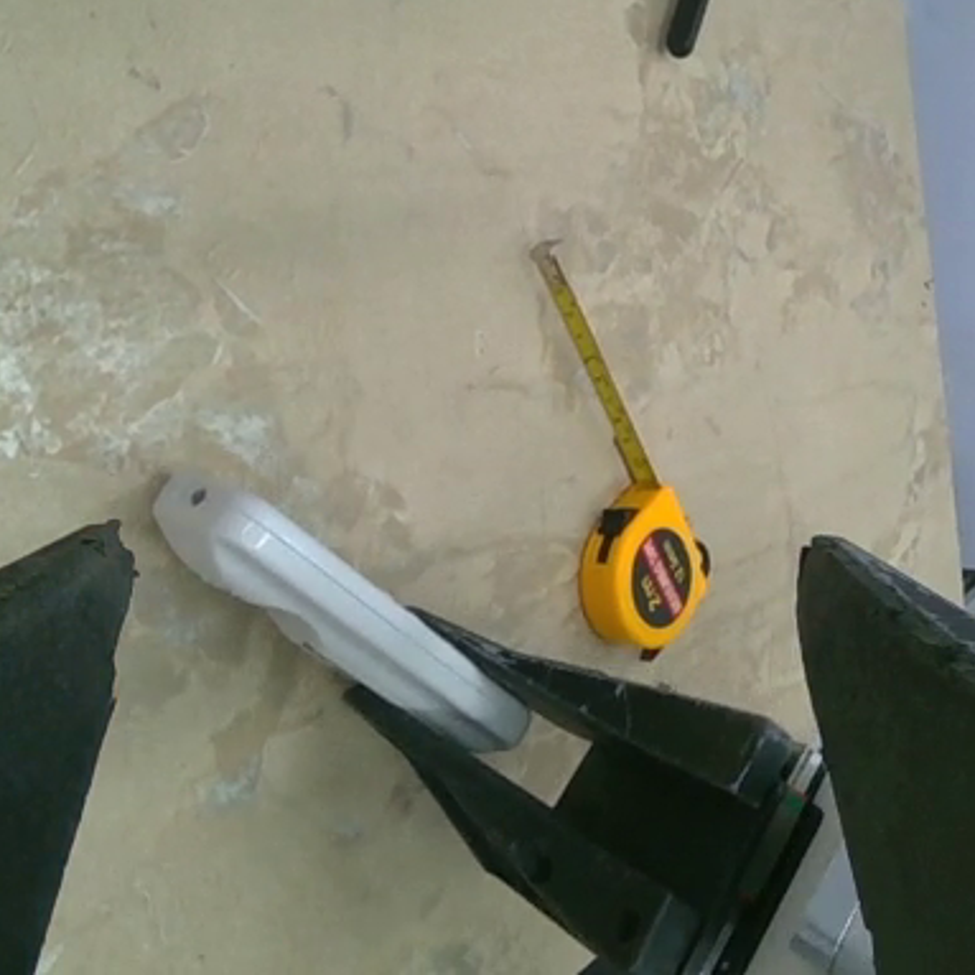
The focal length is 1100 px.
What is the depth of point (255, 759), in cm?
32.1
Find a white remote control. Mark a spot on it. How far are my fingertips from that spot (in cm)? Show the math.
Where the fingertips would meet: at (464, 553), depth ≈ 14.8 cm
White remote control: at (240, 543), depth ≈ 27.6 cm
Forward = object depth - fingertip depth = 27.6 - 14.8 = 12.8 cm
Right of the fingertips ≈ -6.4 cm
Down from the fingertips ≈ 1.9 cm
Distance = √(forward² + right² + down²) = √(12.8² + (-6.4)² + 1.9²) = 14.4 cm
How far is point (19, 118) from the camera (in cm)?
27.6
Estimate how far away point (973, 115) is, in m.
0.735
